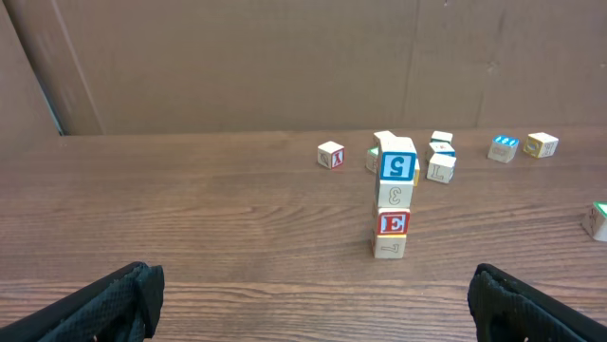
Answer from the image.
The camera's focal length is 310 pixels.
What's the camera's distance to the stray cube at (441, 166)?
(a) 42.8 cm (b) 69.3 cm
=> a
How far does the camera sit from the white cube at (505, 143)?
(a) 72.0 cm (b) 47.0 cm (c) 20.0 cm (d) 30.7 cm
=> b
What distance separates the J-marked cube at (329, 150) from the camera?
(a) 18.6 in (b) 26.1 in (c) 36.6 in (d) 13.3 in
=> a
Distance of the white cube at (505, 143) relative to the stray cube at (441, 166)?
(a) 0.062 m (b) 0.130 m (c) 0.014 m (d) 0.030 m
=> b
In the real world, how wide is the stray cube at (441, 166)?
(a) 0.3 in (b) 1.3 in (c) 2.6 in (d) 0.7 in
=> b
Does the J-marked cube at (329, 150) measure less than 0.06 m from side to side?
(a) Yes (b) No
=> a
